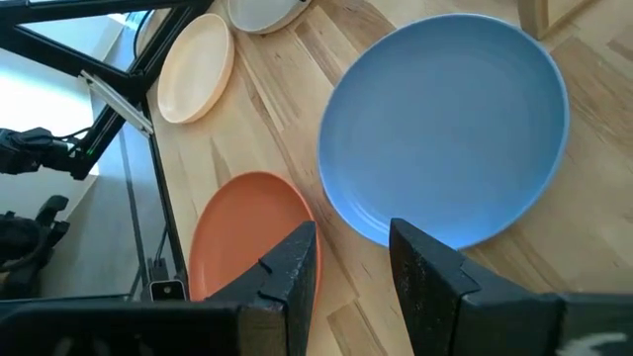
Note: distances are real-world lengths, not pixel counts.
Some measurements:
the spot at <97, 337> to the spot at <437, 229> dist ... 25.4 cm
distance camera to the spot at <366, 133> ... 31.1 cm
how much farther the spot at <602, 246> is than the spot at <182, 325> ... 17.2 cm
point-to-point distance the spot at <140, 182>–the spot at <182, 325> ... 268.3 cm
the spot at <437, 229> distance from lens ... 25.9 cm
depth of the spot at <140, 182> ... 236.2 cm
